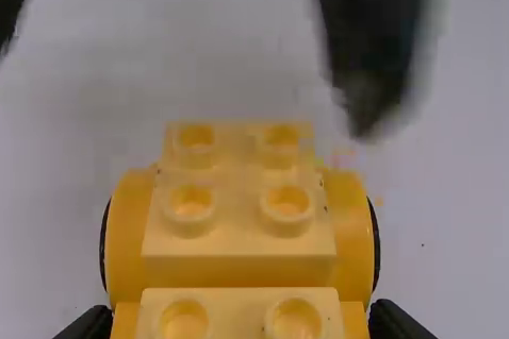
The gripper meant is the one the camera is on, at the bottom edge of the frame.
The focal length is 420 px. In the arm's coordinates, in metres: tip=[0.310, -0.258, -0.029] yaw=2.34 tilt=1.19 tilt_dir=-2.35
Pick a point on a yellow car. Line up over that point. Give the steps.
Yellow car: at (241, 252)
Where the gripper would land: (241, 326)
Gap right in the picture ≈ 0.002 m
Gap up in the picture ≈ -0.001 m
Picture right, in the arm's axes = (cos(yaw), sin(yaw)) = (cos(2.34), sin(2.34)) = (-0.696, 0.718)
Picture up, in the arm's axes = (-sin(yaw), cos(yaw)) = (-0.718, -0.696)
Move = gap right · picture right + gap up · picture up = 0.002 · (-0.696, 0.718) + (-0.001) · (-0.718, -0.696) = (-0.001, 0.002) m
Goal = tip + move = (0.310, -0.258) + (-0.001, 0.002) = (0.309, -0.256) m
Distance to move = √((-0.001)² + 0.002²) = 0.002 m
Already lined up (within 0.02 m)? 0.002 < 0.02, so yes
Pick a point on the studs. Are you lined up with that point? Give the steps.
Studs: at (289, 204)
Where the gripper would land: (241, 326)
Gap right in the picture ≈ 0.011 m
Gap up in the picture ≈ 0.010 m
Picture right, in the arm's axes = (cos(yaw), sin(yaw)) = (cos(2.34), sin(2.34)) = (-0.696, 0.718)
Picture up, in the arm's axes = (-sin(yaw), cos(yaw)) = (-0.718, -0.696)
Move = gap right · picture right + gap up · picture up = 0.011 · (-0.696, 0.718) + 0.010 · (-0.718, -0.696) = (-0.015, 0.001) m
Goal = tip + move = (0.310, -0.258) + (-0.015, 0.001) = (0.295, -0.257) m
Distance to move = √((-0.015)² + 0.001²) = 0.015 m
Lined up (within 0.02 m)? 0.015 < 0.02, so yes
